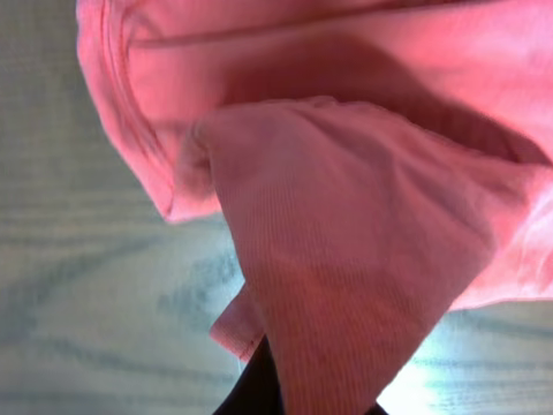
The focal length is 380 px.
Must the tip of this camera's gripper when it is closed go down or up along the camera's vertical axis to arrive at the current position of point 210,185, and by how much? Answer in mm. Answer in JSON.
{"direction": "up", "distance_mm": 43}

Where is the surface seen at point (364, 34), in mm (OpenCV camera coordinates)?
(36, -71, 150)

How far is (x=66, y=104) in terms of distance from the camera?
16.8 cm

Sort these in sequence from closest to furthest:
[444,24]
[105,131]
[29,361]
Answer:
1. [444,24]
2. [105,131]
3. [29,361]

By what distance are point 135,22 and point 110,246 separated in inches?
3.87

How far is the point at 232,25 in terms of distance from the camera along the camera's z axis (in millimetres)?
154

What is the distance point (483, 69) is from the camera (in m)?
0.150

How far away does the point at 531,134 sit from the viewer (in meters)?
0.154

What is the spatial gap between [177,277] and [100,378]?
0.068m

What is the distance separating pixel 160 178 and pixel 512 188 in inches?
5.94

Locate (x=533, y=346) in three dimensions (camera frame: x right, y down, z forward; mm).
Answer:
(128, 69, 177)

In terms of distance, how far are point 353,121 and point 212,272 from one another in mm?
94

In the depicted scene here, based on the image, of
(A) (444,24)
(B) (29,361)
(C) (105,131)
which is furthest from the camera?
(B) (29,361)

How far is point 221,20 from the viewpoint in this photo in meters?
0.153

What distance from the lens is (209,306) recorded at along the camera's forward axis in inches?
7.14

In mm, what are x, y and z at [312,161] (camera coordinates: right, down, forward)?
(14, -18, 146)

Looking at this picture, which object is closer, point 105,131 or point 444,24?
point 444,24

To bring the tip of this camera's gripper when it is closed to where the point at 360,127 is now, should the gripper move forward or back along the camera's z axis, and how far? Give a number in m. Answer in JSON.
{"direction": "forward", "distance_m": 0.055}

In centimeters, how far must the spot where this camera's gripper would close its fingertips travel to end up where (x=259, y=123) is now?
8.9

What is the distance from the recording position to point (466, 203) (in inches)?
5.96

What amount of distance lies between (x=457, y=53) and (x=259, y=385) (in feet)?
0.488

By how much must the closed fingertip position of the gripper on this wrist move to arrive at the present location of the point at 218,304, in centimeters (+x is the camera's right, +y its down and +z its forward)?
(-3.2, 1.3, 8.6)

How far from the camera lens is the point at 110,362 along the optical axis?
18.9cm

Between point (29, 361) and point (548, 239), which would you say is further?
point (29, 361)

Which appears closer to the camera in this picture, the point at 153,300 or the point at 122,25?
the point at 122,25

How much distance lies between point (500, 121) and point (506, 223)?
0.143 feet

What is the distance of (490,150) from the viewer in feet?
0.515
